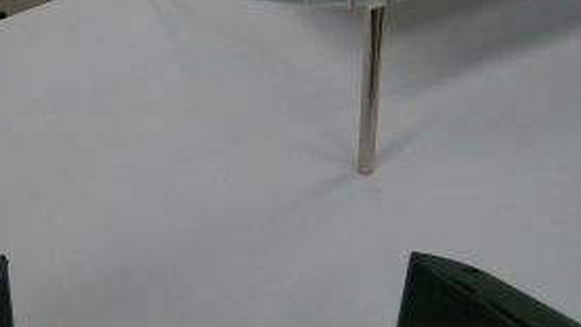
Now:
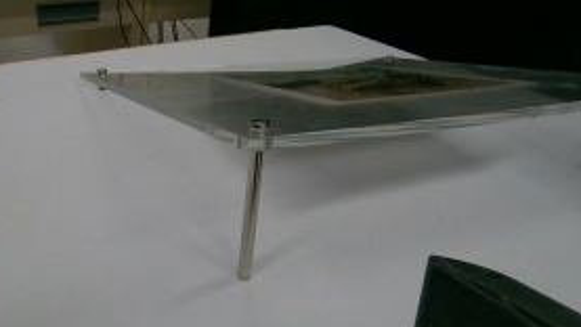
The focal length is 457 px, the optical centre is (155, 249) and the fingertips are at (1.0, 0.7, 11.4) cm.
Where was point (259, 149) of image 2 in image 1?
[377, 5]
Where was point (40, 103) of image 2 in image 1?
[114, 23]
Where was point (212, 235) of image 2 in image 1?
[324, 130]
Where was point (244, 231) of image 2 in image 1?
[363, 117]
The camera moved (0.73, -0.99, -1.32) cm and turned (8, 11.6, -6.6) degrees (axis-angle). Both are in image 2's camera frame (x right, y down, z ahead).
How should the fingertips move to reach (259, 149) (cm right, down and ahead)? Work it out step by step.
Same point in image 1: (377, 5)
Lens distortion: small
Corrected for the turn = (377, 5) rotated by (-8, -11.6, 6.6) degrees = (282, 114)
Disparity in y = 114 - 149 = -35 px
Pixels from centre = 114 - 249 = -135 px
Depth = (focal length * move down - pixels from centre * move ahead) / disparity = (457 * (-0.99) - (-135) * (-1.32)) / (-35) = (-452.43 - 178.2) / (-35) = -630.63 / (-35) = 18.0 cm
Right of the camera = (x - centre x) * depth / focal length = (259 - 155) * 18.0 / 457 = 4.1 cm
Down from the camera = (y - centre y) * depth / focal length = (149 - 249) * 18.0 / 457 = -3.9 cm
Offset = (right, down, depth) - fingertips = (4.1, -3.9, 18.0) - (1.0, 0.7, 11.4) = (3.1, -4.6, 6.6) cm
If I closed now, would that point be between the fingertips? no
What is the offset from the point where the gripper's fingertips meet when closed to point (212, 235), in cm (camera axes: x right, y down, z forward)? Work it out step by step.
Same point in image 1: (324, 130)
Lens distortion: small
Corrected for the turn = (324, 130) rotated by (-8, -11.6, 6.6) degrees = (230, 214)
Disparity in y = 214 - 235 = -21 px
Pixels from centre = 214 - 249 = -35 px
Depth = (focal length * move down - pixels from centre * move ahead) / disparity = (457 * (-0.99) - (-35) * (-1.32)) / (-21) = (-452.43 - 46.2) / (-21) = -498.63 / (-21) = 23.7 cm
Right of the camera = (x - centre x) * depth / focal length = (212 - 155) * 23.7 / 457 = 3.0 cm
Down from the camera = (y - centre y) * depth / focal length = (235 - 249) * 23.7 / 457 = -0.7 cm
Offset = (right, down, depth) - fingertips = (3.0, -0.7, 23.7) - (1.0, 0.7, 11.4) = (2.0, -1.4, 12.3) cm
If I closed now, would that point be between the fingertips? no
